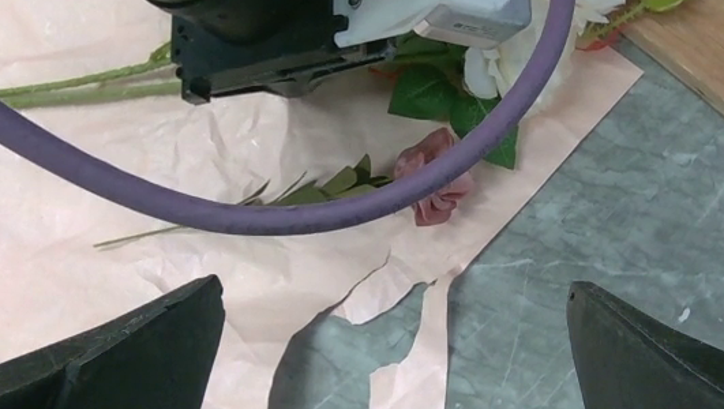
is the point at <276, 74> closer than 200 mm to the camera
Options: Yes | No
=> No
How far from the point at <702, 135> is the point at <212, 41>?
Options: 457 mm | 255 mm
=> 255 mm
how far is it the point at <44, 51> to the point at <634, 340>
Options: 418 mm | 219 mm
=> 418 mm
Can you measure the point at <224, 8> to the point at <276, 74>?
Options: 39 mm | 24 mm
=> 39 mm
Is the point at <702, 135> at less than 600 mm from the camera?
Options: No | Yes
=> Yes
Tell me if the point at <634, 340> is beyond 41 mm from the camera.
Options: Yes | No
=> Yes
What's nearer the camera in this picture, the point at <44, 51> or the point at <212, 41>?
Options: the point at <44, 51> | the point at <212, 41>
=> the point at <212, 41>
